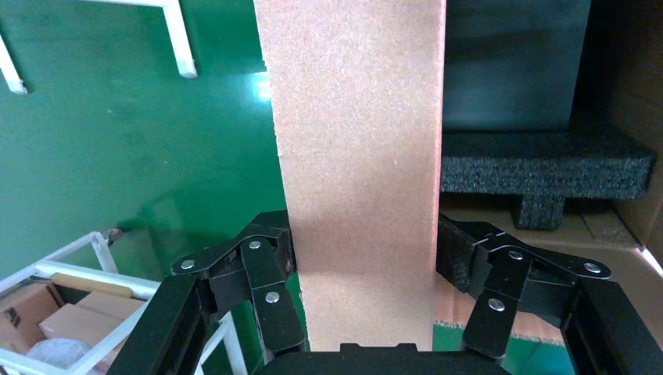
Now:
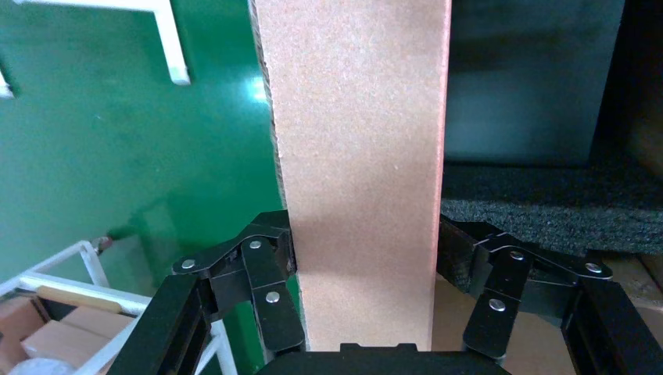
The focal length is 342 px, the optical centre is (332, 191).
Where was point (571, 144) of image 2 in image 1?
[553, 108]
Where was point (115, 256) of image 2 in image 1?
[125, 246]
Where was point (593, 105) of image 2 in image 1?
[571, 71]
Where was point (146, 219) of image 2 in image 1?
[154, 212]
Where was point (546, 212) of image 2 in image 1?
[527, 165]
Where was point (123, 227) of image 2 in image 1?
[132, 219]
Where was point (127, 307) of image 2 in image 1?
[138, 292]
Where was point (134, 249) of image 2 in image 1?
[143, 240]
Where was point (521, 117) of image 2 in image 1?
[507, 84]
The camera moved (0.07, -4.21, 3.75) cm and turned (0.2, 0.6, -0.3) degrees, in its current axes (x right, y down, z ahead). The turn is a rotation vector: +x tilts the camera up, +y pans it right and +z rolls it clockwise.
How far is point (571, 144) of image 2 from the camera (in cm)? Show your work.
Same point in image 1: (553, 108)
Lens distortion: small
With the camera's turn undone = (553, 108) rotated by (-0.2, -0.6, 0.3) degrees = (548, 111)
Parallax in y = 111 − 144 = -33 px
Pixels from centre = 111 − 191 = -80 px
Depth = (focal length × move down − pixels from centre × move ahead) ÷ parallax = (342 × (-4.21) − (-80) × 3.75) ÷ (-33) = (-1439.82 − (-300)) ÷ (-33) = -1139.82 ÷ (-33) = 34.5 cm
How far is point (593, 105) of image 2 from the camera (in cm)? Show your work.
Same point in image 1: (571, 71)
Lens distortion: small
With the camera's turn undone = (571, 71) rotated by (-0.2, -0.6, 0.3) degrees = (566, 74)
Parallax in y = 74 − 105 = -31 px
Pixels from centre = 74 − 191 = -117 px
Depth = (focal length × move down − pixels from centre × move ahead) ÷ parallax = (342 × (-4.21) − (-117) × 3.75) ÷ (-31) = (-1439.82 − (-438.75)) ÷ (-31) = -1001.07 ÷ (-31) = 32.3 cm
